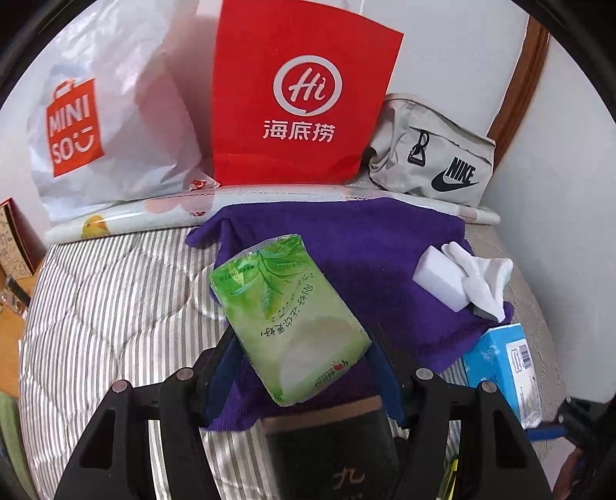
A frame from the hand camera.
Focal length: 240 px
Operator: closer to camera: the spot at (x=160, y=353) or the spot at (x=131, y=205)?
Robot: The spot at (x=160, y=353).
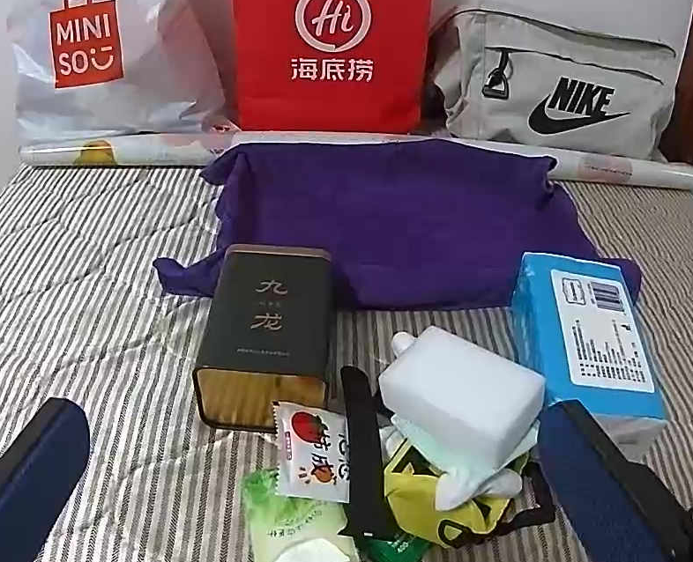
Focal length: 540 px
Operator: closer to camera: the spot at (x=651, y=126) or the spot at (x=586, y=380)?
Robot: The spot at (x=586, y=380).
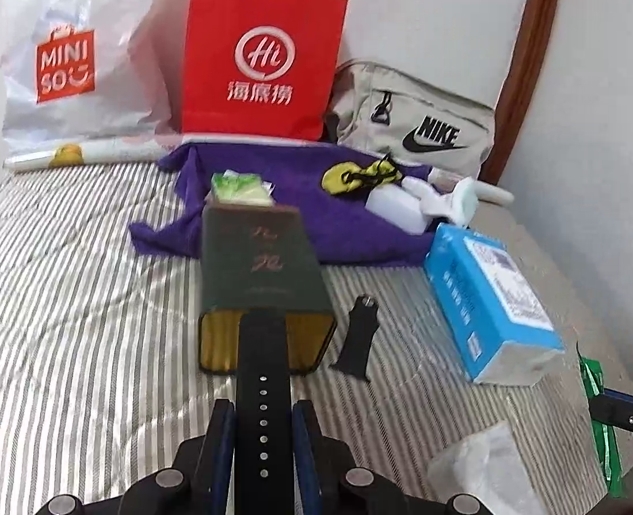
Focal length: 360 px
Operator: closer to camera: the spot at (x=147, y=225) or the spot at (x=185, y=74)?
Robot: The spot at (x=147, y=225).
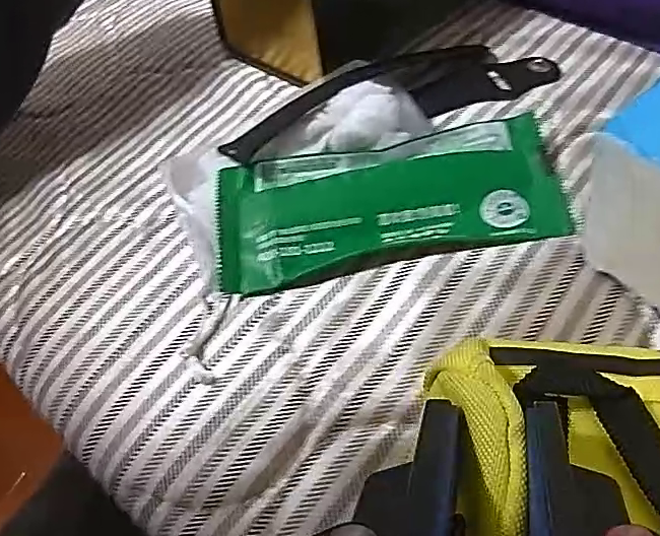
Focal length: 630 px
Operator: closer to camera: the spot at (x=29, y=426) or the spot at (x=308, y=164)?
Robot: The spot at (x=308, y=164).
